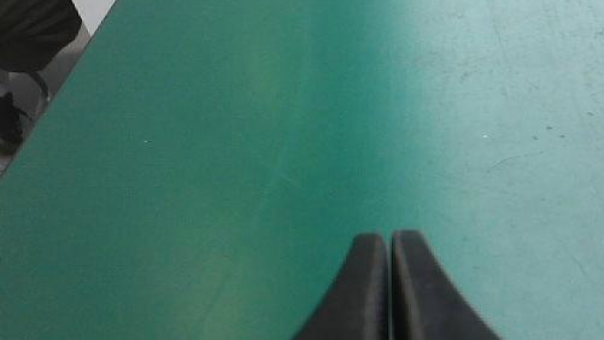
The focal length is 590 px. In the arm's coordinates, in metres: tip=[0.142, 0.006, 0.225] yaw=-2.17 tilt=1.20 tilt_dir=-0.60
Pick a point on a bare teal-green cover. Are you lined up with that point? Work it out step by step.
Bare teal-green cover: at (398, 65)
Going straight down, the gripper lands: below the image
Error right in the image ≈ 0.014 m
Error up in the image ≈ 0.282 m
Image right, in the arm's axes = (cos(yaw), sin(yaw)) = (cos(-2.17), sin(-2.17)) = (-0.564, -0.826)
Image up, in the arm's axes = (-sin(yaw), cos(yaw)) = (0.826, -0.564)
Move = error right * image right + error up * image up = 0.014 * (-0.564, -0.826) + 0.282 * (0.826, -0.564) = (0.225, -0.171) m
Goal = tip + move = (0.142, 0.006) + (0.225, -0.171) = (0.367, -0.165) m
Distance to move = sqrt(0.225^2 + (-0.171)^2) = 0.283 m
Lined up (within 0.02 m)? 0.283 >= 0.02, so no
